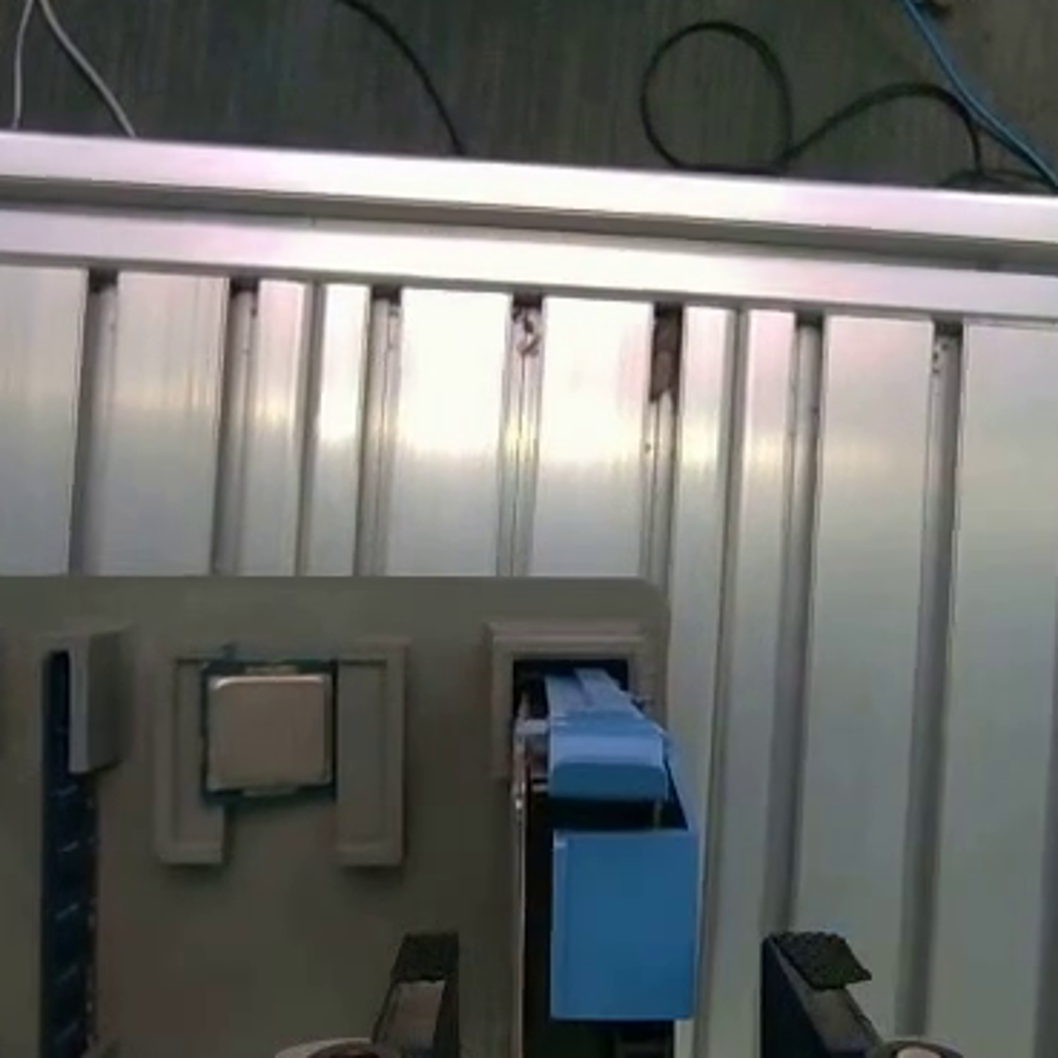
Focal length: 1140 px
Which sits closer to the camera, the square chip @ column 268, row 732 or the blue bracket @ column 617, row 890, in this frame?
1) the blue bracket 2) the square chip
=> 1) the blue bracket
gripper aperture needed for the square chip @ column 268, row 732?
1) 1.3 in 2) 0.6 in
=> 1) 1.3 in
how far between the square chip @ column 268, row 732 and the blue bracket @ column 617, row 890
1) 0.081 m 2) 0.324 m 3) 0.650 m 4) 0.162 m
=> 4) 0.162 m
